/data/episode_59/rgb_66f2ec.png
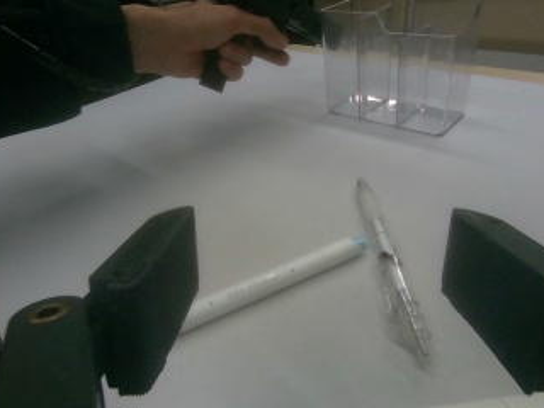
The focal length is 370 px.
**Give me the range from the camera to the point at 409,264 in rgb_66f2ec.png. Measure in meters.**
0.213 meters

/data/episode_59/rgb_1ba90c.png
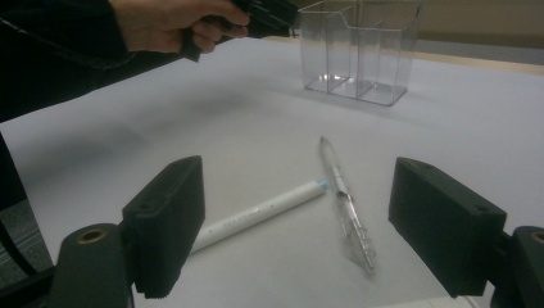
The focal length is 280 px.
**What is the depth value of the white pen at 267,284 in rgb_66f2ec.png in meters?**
0.205 meters

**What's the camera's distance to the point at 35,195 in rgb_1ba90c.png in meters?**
0.272 meters

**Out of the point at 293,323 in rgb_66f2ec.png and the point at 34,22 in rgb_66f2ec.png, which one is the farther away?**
the point at 34,22 in rgb_66f2ec.png

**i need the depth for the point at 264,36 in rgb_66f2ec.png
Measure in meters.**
0.346 meters

